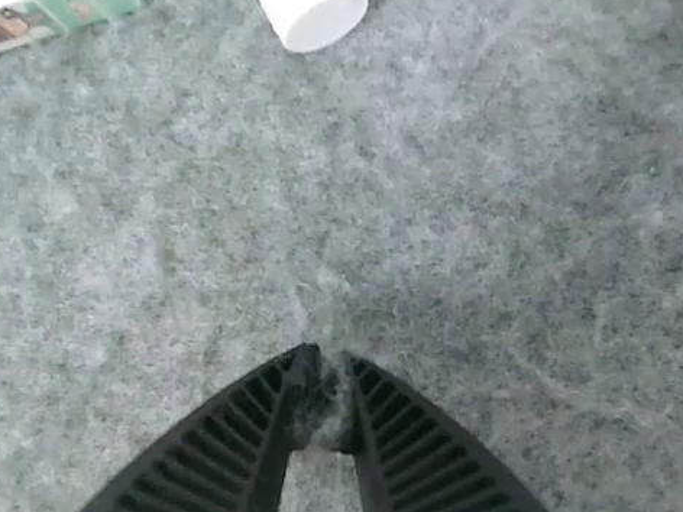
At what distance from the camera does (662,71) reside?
13.4 cm

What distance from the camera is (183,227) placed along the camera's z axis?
0.472ft

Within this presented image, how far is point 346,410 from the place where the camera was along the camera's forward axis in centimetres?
12.0

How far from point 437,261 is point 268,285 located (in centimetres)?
3.6

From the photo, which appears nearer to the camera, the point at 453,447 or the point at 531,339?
the point at 453,447

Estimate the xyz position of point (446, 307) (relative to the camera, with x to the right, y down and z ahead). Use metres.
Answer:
(0.022, 0.011, 0.134)

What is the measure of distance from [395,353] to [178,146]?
0.066 meters

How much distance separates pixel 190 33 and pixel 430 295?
80 millimetres

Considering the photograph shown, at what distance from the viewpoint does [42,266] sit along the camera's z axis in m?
0.147

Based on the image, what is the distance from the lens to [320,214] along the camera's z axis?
0.460ft

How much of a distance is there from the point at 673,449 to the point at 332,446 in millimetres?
67

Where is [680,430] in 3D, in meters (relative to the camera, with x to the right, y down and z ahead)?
(0.066, 0.034, 0.125)

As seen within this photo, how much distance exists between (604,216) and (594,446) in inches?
1.82

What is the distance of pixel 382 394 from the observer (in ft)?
0.388

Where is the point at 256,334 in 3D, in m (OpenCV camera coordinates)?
(-0.018, 0.017, 0.139)

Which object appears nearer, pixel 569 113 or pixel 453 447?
pixel 453 447

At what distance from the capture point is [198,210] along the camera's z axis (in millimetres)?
144

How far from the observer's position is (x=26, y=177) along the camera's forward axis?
5.92 inches

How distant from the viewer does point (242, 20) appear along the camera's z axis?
0.149 metres

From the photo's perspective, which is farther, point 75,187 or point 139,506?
point 75,187

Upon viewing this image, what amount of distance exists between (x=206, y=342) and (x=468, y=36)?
87 millimetres
